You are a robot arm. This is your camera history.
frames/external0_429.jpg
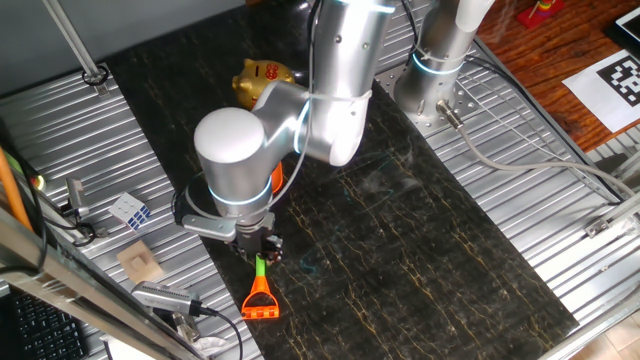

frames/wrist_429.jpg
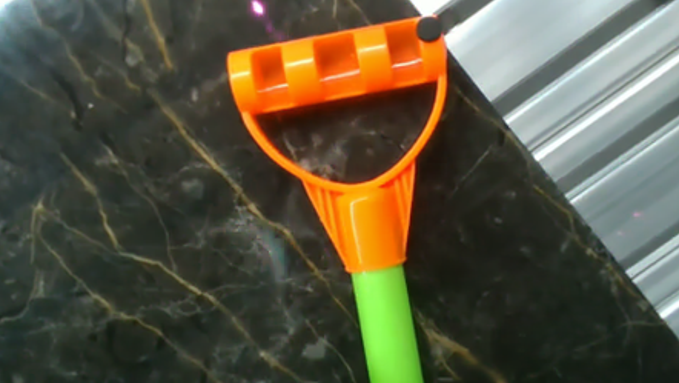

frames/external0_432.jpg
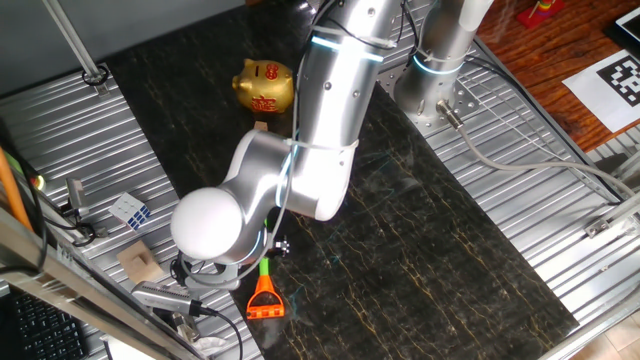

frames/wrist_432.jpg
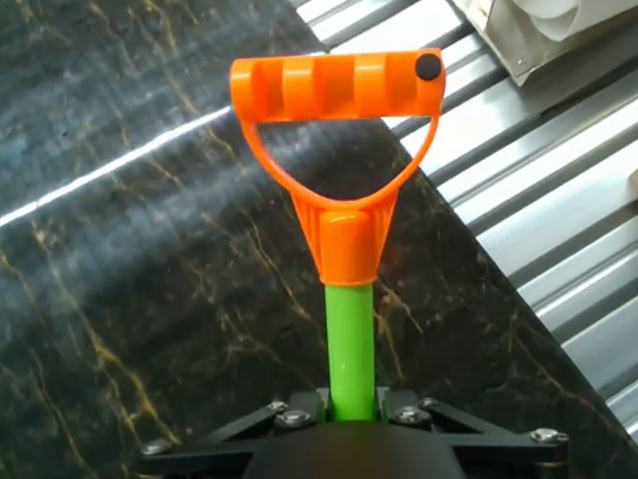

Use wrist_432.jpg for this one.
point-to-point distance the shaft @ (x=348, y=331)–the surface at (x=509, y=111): 28.2 cm
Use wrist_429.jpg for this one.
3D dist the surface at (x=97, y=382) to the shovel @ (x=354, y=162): 13.1 cm
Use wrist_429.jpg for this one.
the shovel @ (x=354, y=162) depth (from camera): 26.6 cm
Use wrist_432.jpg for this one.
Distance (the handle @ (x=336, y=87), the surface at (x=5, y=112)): 34.3 cm
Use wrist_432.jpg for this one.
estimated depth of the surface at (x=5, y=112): 41.1 cm
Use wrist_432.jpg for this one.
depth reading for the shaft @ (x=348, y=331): 15.0 cm
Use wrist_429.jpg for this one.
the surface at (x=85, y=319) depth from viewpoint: 27.5 cm
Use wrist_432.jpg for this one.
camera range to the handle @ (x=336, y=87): 14.3 cm
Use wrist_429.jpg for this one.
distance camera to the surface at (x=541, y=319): 26.6 cm
